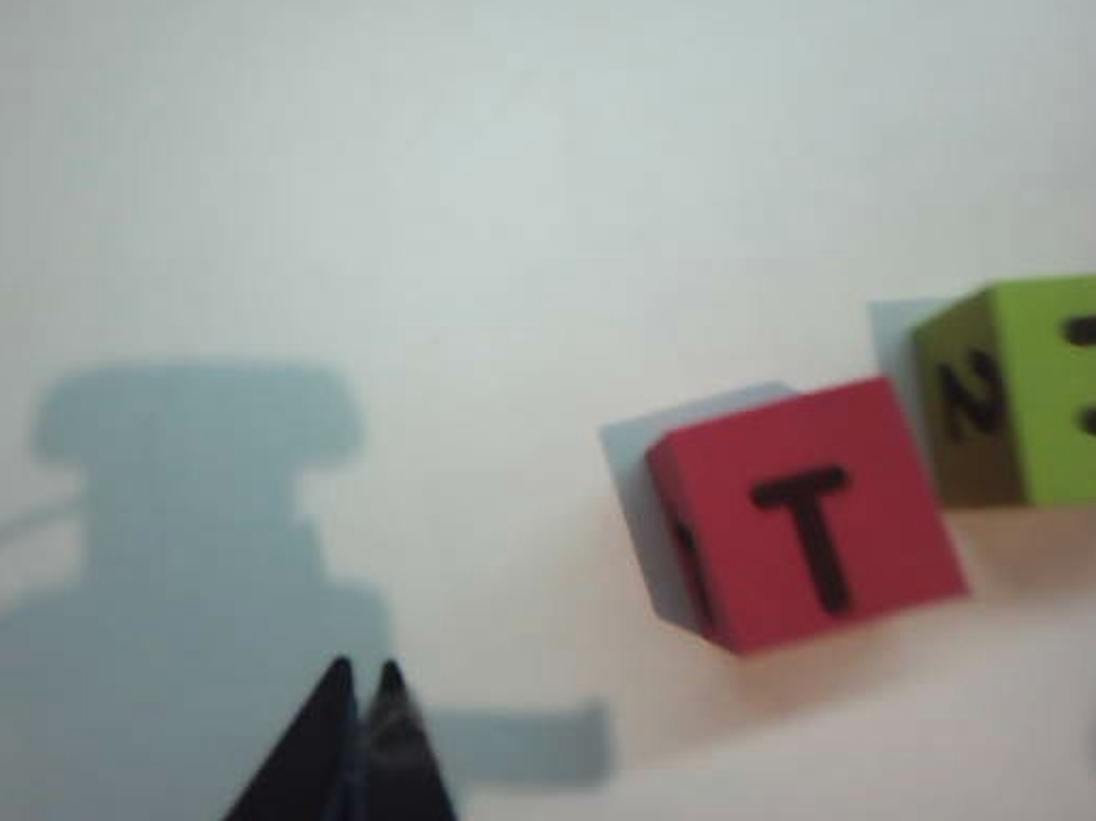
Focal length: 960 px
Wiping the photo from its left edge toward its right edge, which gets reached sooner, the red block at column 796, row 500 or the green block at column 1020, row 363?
the red block

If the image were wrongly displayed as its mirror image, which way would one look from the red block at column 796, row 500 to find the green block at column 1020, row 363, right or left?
left

